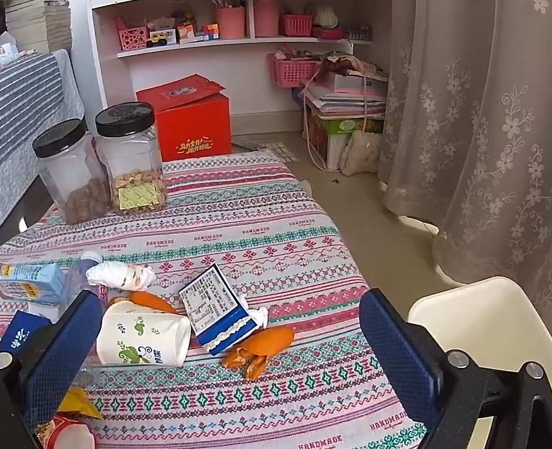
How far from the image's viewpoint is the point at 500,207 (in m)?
0.523

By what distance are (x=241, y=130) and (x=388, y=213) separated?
0.739 metres

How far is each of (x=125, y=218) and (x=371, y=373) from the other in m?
0.415

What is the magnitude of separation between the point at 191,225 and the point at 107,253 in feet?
0.433

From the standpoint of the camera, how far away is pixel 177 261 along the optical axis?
407mm

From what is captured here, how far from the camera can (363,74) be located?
903 millimetres

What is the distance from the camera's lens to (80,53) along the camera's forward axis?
2.987 ft

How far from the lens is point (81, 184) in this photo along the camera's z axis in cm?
42.1

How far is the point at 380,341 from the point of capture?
0.094 metres

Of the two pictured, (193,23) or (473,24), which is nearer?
(473,24)

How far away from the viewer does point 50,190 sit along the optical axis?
40.5cm

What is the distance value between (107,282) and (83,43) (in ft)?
3.570

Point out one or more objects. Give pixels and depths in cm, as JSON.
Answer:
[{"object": "white bin", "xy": [489, 333], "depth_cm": 40.2}, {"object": "paper cup", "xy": [143, 341], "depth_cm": 25.9}, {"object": "small blue box", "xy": [216, 315], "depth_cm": 30.1}]

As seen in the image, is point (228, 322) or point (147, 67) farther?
point (147, 67)

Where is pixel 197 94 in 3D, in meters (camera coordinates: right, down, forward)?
(-0.233, -0.398, 0.895)

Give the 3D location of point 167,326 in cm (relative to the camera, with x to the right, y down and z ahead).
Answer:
(-9.8, 9.6, 27.1)

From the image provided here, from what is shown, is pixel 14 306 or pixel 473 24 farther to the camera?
pixel 473 24

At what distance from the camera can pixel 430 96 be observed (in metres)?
0.650
